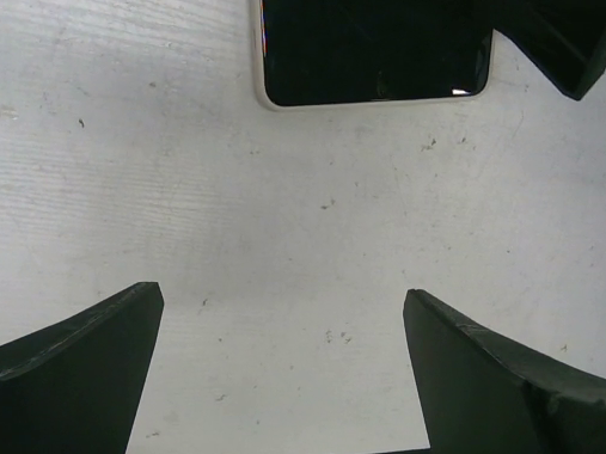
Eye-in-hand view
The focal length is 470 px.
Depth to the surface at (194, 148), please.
That's 264 millimetres.
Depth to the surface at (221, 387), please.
That's 325 millimetres.
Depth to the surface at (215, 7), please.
That's 243 millimetres.
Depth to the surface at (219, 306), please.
That's 303 millimetres.
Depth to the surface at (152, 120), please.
That's 251 millimetres.
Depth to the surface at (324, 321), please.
That's 334 millimetres.
